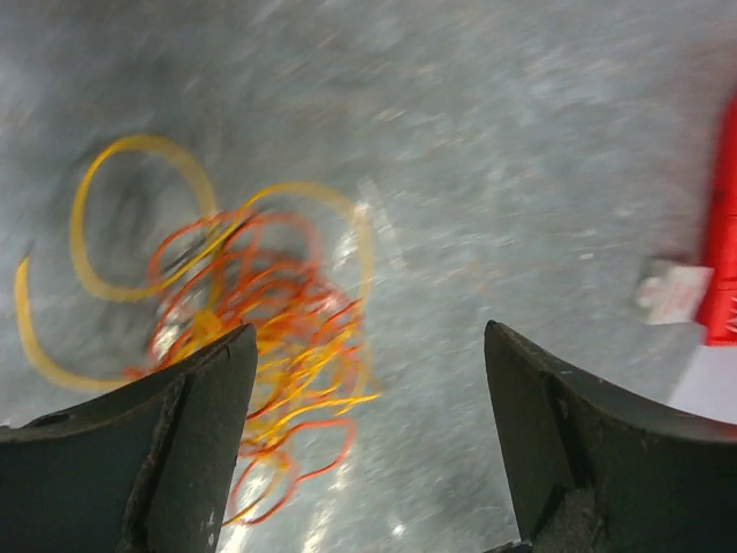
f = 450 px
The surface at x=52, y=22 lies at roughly 6 inches from the camera.
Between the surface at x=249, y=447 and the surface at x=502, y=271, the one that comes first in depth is the surface at x=249, y=447.
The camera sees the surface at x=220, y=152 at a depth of 7 inches.
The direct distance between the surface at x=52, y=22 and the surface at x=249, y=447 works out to 8 inches.
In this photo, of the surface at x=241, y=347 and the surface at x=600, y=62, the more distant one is the surface at x=600, y=62.
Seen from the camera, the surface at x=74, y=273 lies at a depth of 7 inches.
